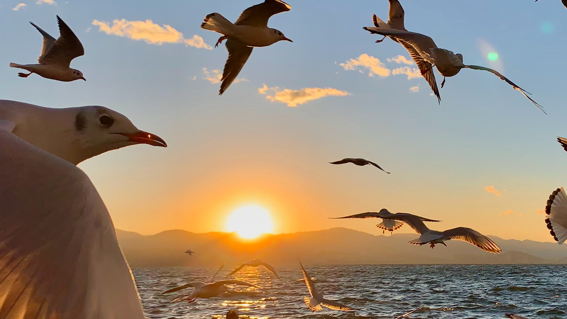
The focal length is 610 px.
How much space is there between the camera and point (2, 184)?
1612mm

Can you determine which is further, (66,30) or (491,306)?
(491,306)

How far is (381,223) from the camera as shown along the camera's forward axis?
9.14 metres

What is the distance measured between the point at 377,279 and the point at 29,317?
46.6 m

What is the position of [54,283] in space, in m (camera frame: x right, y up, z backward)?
(-0.50, -0.27, -1.46)

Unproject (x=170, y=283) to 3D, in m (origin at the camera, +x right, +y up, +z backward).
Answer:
(-7.57, -8.54, -44.26)

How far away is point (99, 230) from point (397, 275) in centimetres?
5725

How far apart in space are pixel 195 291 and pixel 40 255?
7.88 meters

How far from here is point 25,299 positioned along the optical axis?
56.1 inches

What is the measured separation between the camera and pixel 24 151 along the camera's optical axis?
1708 mm

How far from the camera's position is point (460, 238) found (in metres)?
8.61

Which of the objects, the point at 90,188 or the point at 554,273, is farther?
the point at 554,273

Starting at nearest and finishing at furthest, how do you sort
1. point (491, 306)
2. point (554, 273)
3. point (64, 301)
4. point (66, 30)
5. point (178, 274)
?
point (64, 301) → point (66, 30) → point (491, 306) → point (554, 273) → point (178, 274)

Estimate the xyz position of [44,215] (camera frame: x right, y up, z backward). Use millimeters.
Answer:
(-554, -132, -1563)

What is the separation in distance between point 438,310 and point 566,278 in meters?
30.2

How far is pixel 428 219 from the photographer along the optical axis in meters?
8.21

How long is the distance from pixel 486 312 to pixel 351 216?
442 inches

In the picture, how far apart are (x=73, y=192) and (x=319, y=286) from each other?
34164mm

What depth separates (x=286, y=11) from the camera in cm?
677

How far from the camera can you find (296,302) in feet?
76.2

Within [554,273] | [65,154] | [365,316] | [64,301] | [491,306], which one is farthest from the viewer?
[554,273]

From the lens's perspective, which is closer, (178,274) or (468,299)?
(468,299)

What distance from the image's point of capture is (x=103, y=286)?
1.47 meters
